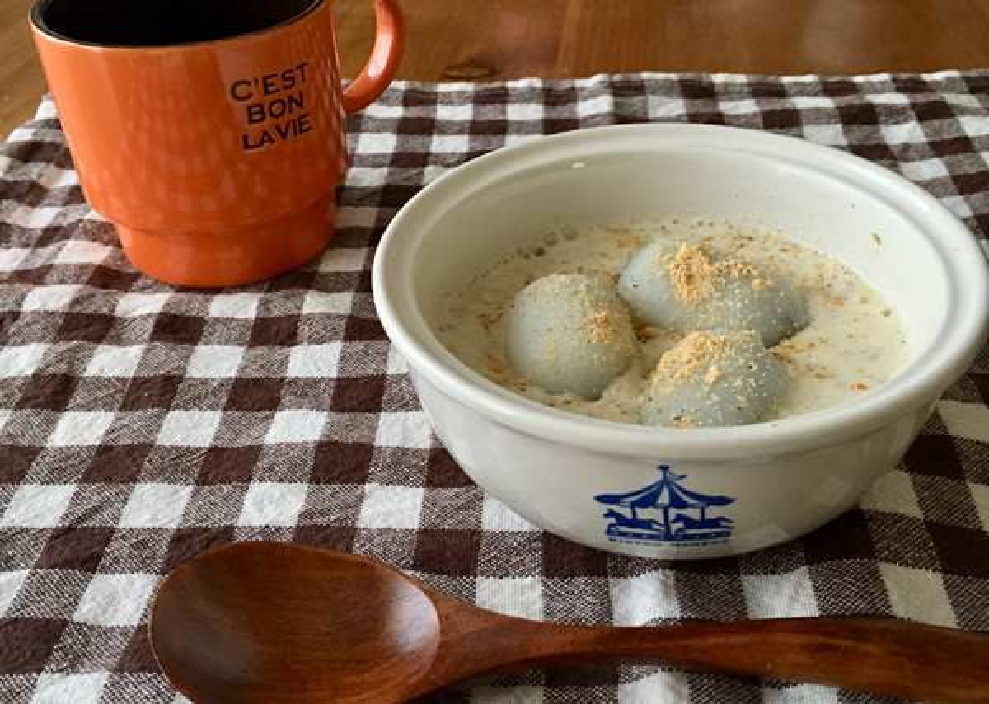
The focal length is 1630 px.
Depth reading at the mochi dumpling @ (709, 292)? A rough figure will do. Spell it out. Thirty-six centimetres.
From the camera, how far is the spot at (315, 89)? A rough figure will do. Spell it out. Forty-three centimetres.
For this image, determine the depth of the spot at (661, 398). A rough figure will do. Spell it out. Thirty-four centimetres.
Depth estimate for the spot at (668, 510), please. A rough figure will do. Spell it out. Thirty-two centimetres.
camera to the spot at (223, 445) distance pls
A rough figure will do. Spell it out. Thirty-eight centimetres.
